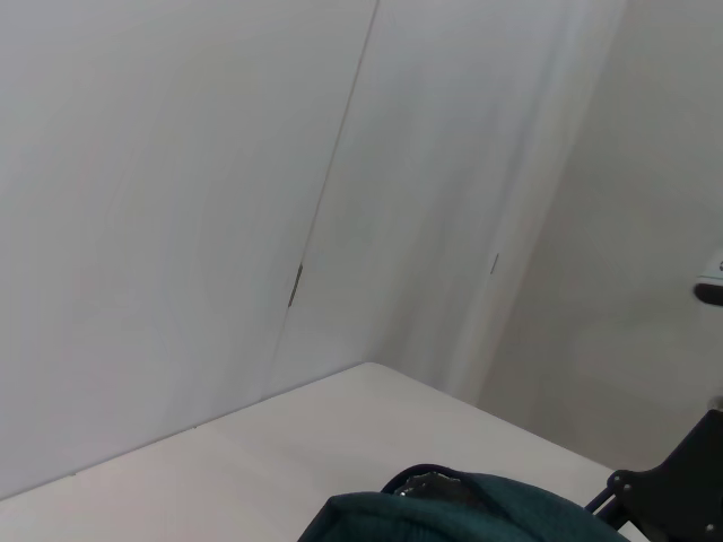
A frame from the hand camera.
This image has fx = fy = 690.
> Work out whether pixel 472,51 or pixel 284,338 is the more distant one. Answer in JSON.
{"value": "pixel 472,51"}
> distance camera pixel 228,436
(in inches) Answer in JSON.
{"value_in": 23.3}
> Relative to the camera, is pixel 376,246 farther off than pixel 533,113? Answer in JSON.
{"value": false}
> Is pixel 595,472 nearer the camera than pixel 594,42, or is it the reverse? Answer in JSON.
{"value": "pixel 595,472"}
